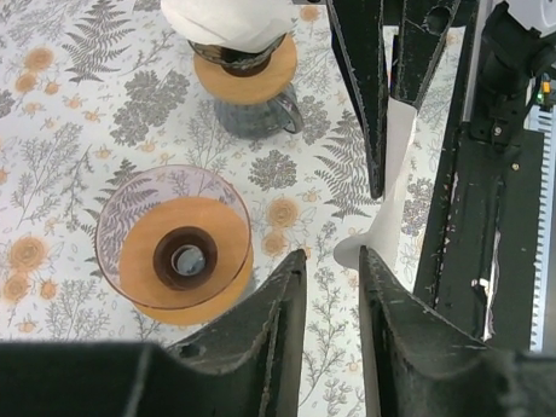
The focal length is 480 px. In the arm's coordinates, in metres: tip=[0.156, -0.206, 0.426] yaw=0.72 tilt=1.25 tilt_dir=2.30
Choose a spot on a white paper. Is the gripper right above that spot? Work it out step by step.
White paper: at (231, 11)
Spot straight below the gripper: (344, 354)
Error right in the picture: about -0.113 m
Error up in the picture: about 0.324 m
Picture right, in the arm's axes = (cos(yaw), sin(yaw)) = (cos(0.72), sin(0.72)) = (0.752, 0.659)
Picture up, in the arm's axes = (-sin(yaw), cos(yaw)) = (-0.659, 0.752)
Move = error right * picture right + error up * picture up = -0.113 * (0.752, 0.659) + 0.324 * (-0.659, 0.752) = (-0.298, 0.169) m
Target = tip + move = (0.156, -0.206) + (-0.298, 0.169) = (-0.142, -0.037) m
Length of the move = sqrt((-0.298)^2 + 0.169^2) = 0.343 m
Lined up (within 0.02 m)? 0.343 >= 0.02, so no
